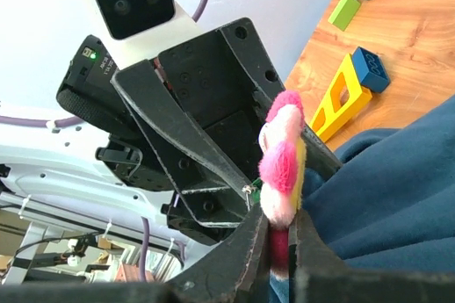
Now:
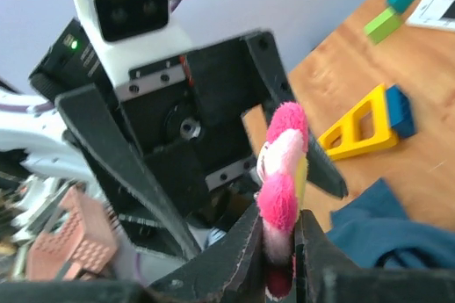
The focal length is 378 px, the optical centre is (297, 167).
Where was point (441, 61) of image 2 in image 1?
[399, 13]
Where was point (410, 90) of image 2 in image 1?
[378, 49]
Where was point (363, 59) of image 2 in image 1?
[335, 47]
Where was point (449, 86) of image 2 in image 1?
[410, 29]
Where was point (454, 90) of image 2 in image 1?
[415, 30]
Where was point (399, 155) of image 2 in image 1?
[379, 107]
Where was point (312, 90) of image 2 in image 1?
[299, 93]
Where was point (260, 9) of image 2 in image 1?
hidden
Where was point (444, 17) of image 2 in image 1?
out of view
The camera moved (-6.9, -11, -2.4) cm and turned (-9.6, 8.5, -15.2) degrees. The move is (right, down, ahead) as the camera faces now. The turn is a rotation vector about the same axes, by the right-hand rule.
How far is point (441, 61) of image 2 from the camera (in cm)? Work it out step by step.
In image 1: (399, 13)
Lens distortion: small
With the camera's turn undone = (399, 13) rotated by (9.6, -8.5, 15.2) degrees = (393, -31)
Parallax in y = -31 - 61 = -92 px
Pixels from centre = -31 - 167 = -198 px
Depth = (focal length · move down - pixels from centre · move ahead) / parallax = (378 · (-11) - (-198) · (-2.4)) / (-92) = (-4158 - 475.2) / (-92) = -4633.2 / (-92) = 50.4 cm
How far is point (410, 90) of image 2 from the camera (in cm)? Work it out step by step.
In image 1: (378, 49)
Lens distortion: small
With the camera's turn undone = (378, 49) rotated by (9.6, -8.5, 15.2) degrees = (362, 0)
Parallax in y = 0 - 90 = -90 px
Pixels from centre = 0 - 167 = -167 px
Depth = (focal length · move down - pixels from centre · move ahead) / parallax = (378 · (-11) - (-167) · (-2.4)) / (-90) = (-4158 - 400.8) / (-90) = -4558.8 / (-90) = 50.7 cm
